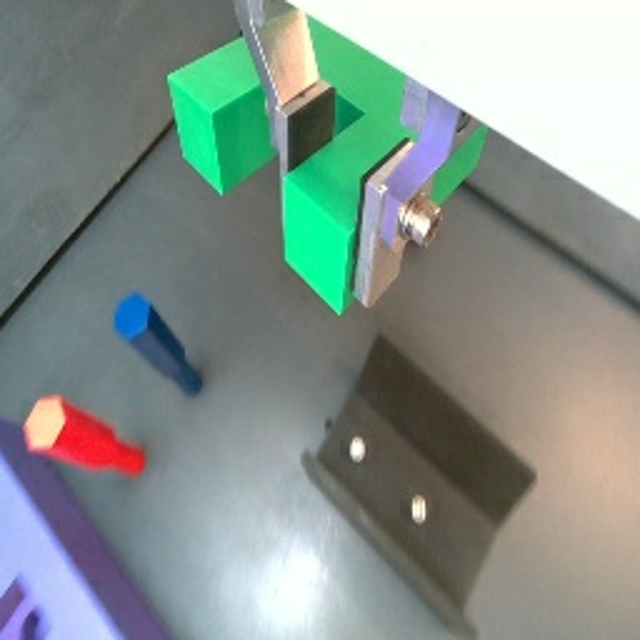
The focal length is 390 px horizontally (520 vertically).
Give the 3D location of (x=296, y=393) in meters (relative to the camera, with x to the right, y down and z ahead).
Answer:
(-0.013, 0.041, 0.304)

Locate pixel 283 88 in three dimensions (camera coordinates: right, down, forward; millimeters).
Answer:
(-10, -58, 130)

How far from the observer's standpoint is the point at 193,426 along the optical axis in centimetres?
30.3

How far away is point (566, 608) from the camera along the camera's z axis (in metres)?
0.248

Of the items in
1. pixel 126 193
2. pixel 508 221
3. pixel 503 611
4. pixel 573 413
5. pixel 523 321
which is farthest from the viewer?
pixel 126 193

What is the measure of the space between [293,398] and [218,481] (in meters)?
0.072

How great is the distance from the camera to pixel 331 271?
0.140 metres

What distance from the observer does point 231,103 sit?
160 millimetres

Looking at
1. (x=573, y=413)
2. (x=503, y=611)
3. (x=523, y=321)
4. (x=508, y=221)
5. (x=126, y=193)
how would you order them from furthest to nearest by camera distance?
1. (x=126, y=193)
2. (x=508, y=221)
3. (x=523, y=321)
4. (x=573, y=413)
5. (x=503, y=611)

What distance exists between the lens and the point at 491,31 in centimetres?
6.6

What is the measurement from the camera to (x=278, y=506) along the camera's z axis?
280mm

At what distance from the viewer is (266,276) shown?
1.109 ft

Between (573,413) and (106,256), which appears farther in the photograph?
(106,256)

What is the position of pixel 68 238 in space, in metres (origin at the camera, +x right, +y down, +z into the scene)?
(-0.231, -0.060, 0.368)

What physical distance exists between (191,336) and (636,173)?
0.307 metres

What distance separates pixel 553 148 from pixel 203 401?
0.282 metres

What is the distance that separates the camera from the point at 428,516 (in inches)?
10.41

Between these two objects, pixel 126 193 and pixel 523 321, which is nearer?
pixel 523 321

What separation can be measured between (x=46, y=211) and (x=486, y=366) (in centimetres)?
38.7

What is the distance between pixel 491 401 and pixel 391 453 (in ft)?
0.271

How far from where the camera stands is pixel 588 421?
0.923 ft

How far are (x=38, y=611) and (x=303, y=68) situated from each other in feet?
0.938

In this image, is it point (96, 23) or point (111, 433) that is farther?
point (96, 23)
